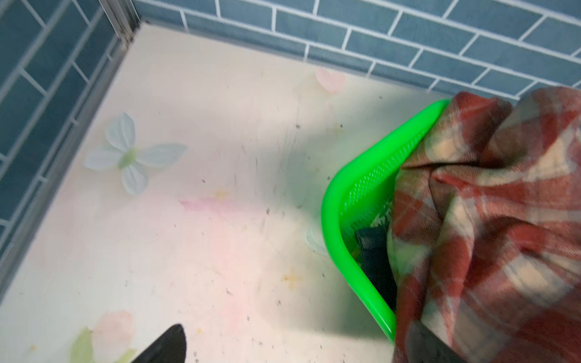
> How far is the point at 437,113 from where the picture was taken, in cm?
approximately 26.8 cm
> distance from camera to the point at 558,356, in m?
approximately 0.143 m
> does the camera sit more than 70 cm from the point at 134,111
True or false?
false
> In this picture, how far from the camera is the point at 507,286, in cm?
approximately 19.1 cm
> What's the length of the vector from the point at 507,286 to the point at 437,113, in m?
approximately 0.176 m
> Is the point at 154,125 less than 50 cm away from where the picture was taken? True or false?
true
